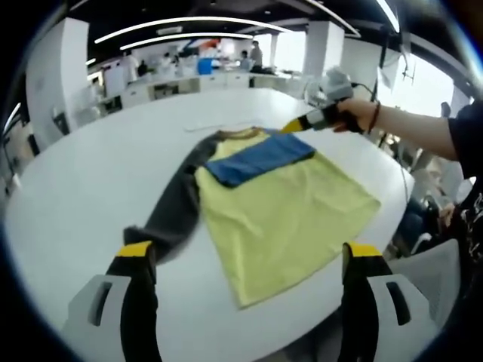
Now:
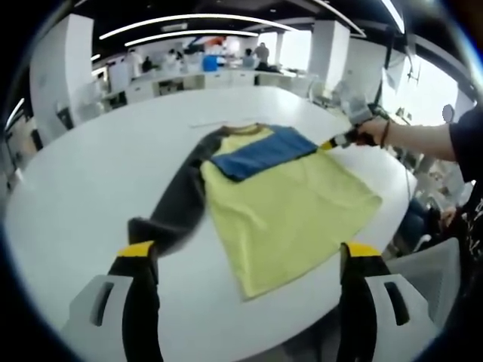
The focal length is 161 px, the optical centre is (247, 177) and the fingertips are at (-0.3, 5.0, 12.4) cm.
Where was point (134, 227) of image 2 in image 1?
[129, 236]
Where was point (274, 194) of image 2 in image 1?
[269, 200]
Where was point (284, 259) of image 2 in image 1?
[280, 266]
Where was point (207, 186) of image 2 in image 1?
[201, 193]
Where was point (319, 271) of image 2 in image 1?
[315, 279]
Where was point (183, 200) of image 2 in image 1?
[178, 208]
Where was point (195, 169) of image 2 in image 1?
[190, 175]
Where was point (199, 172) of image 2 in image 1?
[194, 178]
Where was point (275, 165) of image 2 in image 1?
[271, 170]
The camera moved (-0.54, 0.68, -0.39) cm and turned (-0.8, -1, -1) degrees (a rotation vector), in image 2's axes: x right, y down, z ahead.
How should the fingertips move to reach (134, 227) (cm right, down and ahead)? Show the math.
Same point in image 1: (129, 236)
Lens distortion: too large to triangulate
Depth ≈ 20.9 cm
Right of the camera ≈ -18.9 cm
Down from the camera ≈ 8.3 cm
From the fingertips = (right, down, depth) - fingertips = (-18.9, 8.3, 20.9) - (-0.3, 5.0, 12.4) = (-18.6, 3.3, 8.5) cm
Would closing now pinch that exact spot? no
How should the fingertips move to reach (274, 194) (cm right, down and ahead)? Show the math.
Same point in image 1: (269, 200)
Lens distortion: small
Corrected for the turn = (269, 200) rotated by (0.8, 1, 1) degrees = (271, 198)
Shift in y = 198 - 194 = 4 px, too small to triangulate
Depth ≈ 29.5 cm
Right of the camera = (x - centre x) × depth / focal length = (274 - 247) × 29.5 / 161 = 4.9 cm
Down from the camera = (y - centre y) × depth / focal length = (194 - 177) × 29.5 / 161 = 3.1 cm
From the fingertips = (right, down, depth) - fingertips = (4.9, 3.1, 29.5) - (-0.3, 5.0, 12.4) = (5.2, -1.9, 17.1) cm
Would closing now pinch that exact spot? no
